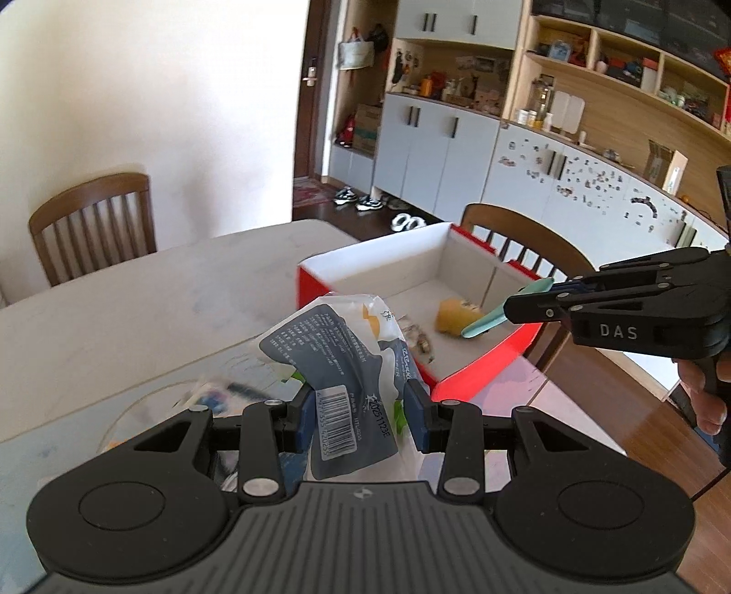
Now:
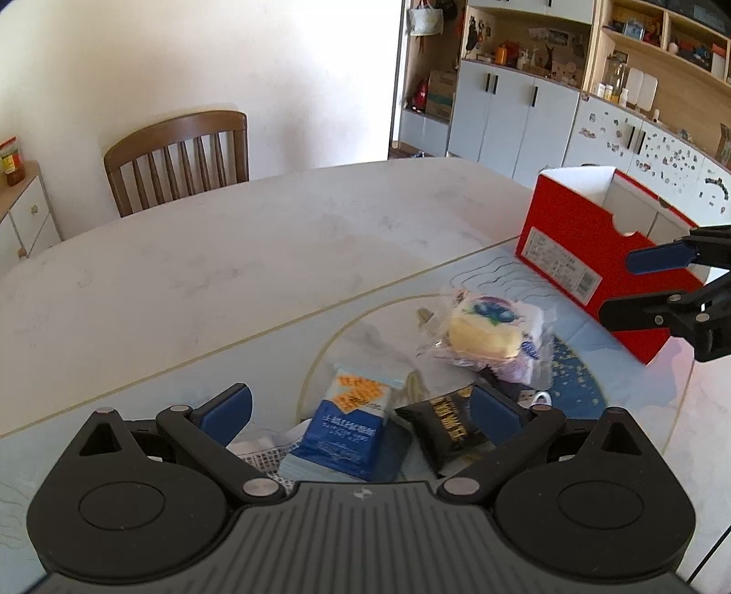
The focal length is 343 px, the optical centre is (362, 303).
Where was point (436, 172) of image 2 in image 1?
[274, 243]
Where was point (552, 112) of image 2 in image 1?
[472, 142]
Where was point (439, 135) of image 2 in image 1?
[364, 170]
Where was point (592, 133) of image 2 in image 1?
[512, 161]
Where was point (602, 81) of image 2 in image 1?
[525, 107]
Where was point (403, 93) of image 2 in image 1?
[332, 128]
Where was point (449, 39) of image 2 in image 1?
[379, 72]
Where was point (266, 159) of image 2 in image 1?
[172, 214]
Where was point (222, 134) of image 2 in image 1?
[129, 194]
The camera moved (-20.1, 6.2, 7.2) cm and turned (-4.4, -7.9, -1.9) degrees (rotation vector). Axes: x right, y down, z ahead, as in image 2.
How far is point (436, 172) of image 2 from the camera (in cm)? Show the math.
Same point in image 1: (274, 243)
Lens distortion: too large to triangulate
Depth ≈ 54.9 cm
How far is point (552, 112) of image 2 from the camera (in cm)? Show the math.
Same point in image 1: (472, 142)
Lens distortion: too large to triangulate
Depth ≈ 160.3 cm
